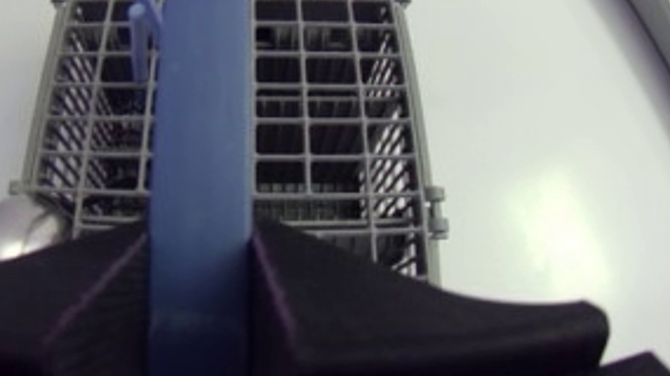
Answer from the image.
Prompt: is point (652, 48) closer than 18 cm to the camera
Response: no

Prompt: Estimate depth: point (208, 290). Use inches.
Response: 3.6 in

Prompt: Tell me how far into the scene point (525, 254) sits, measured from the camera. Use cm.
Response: 31.7 cm

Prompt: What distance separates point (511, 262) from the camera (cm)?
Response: 31.4 cm

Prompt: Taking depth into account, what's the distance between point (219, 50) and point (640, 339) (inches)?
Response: 13.4 in

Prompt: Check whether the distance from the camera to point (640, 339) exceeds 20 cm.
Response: yes

